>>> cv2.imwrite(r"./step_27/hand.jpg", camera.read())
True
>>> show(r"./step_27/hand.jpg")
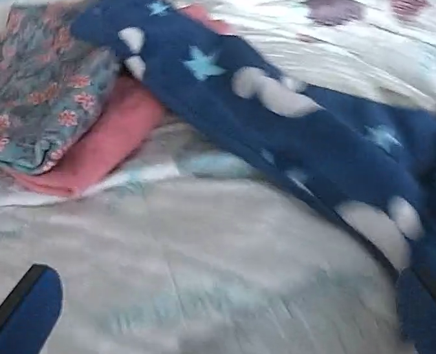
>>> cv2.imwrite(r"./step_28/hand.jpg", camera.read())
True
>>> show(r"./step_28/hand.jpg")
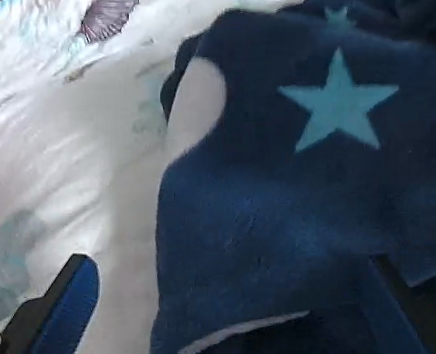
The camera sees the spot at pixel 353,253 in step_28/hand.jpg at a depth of 120 millimetres.
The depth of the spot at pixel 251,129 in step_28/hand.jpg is 162 millimetres.
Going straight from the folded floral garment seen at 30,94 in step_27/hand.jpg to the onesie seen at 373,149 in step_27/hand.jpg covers 305 millimetres.
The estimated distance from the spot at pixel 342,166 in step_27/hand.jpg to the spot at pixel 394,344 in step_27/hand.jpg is 133 millimetres.
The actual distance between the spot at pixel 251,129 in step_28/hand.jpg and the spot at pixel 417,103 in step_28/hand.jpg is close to 70 millimetres.
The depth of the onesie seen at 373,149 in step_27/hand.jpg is 289 millimetres.
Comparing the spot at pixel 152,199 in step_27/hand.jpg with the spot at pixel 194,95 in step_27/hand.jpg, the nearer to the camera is the spot at pixel 152,199 in step_27/hand.jpg.
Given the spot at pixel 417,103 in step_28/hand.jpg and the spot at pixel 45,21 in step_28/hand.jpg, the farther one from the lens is the spot at pixel 45,21 in step_28/hand.jpg.
